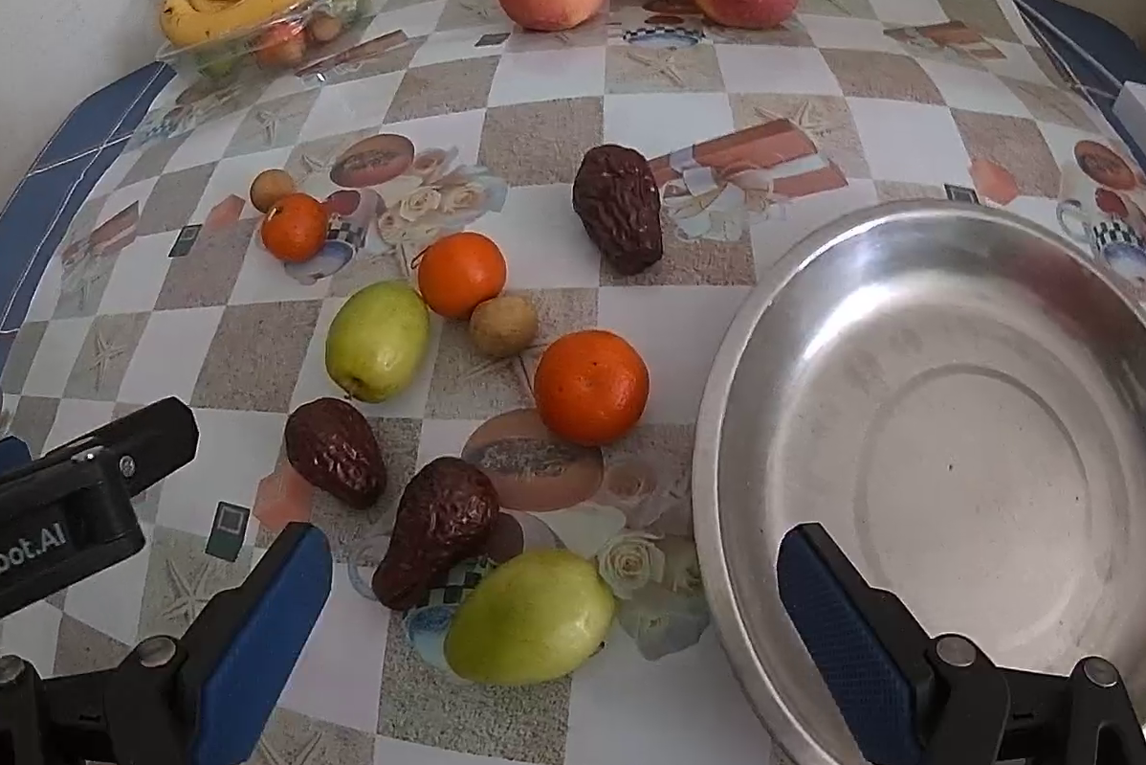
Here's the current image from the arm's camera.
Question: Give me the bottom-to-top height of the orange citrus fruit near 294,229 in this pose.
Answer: around 28 mm

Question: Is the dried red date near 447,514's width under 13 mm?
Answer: no

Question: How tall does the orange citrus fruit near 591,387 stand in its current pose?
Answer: around 32 mm

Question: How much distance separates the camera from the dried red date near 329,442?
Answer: around 202 mm

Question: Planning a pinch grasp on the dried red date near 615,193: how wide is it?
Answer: around 35 mm

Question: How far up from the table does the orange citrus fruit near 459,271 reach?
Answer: around 32 mm

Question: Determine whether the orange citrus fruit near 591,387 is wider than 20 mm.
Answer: yes

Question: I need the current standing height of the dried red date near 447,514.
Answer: around 31 mm

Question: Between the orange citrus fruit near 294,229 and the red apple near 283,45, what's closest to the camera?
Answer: the orange citrus fruit

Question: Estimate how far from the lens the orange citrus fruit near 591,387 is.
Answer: around 194 mm

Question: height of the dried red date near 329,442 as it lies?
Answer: around 31 mm

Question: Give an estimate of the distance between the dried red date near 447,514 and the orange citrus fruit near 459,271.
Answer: around 97 mm

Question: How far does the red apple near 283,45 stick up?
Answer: around 38 mm

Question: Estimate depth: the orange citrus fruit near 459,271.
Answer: around 229 mm

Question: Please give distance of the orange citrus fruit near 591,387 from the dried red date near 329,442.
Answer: around 96 mm

